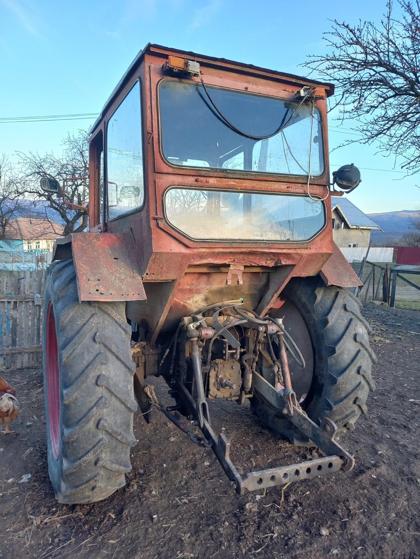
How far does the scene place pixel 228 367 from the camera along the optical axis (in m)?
3.17

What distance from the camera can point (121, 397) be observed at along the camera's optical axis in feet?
7.51

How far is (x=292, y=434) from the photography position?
3.30 meters

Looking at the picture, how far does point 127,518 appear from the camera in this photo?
249 cm

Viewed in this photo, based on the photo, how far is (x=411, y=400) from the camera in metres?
4.60

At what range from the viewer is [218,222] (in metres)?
2.64

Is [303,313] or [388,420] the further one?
[388,420]

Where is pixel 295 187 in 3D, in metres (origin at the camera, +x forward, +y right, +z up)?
(2.91, 0.64, 0.70)

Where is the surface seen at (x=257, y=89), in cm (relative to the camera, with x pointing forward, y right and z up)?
(278, 34, 137)

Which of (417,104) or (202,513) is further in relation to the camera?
(417,104)

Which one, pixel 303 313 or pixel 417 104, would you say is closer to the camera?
pixel 303 313

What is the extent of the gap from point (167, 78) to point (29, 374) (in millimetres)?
4796

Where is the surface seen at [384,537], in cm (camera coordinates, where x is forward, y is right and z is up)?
(234, 106, -157)

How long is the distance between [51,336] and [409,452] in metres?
3.33

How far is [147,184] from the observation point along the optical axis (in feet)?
8.02

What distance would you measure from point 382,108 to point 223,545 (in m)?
7.82

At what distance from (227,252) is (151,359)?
52.8 inches

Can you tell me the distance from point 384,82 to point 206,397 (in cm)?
707

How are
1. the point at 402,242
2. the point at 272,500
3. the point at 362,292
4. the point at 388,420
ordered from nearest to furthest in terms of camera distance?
the point at 272,500, the point at 388,420, the point at 362,292, the point at 402,242

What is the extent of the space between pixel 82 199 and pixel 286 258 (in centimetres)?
1532

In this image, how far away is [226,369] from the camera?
3.17m

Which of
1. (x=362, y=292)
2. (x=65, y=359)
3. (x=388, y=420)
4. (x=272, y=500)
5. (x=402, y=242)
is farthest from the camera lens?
(x=402, y=242)

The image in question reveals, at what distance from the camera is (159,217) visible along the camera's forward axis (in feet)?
7.85
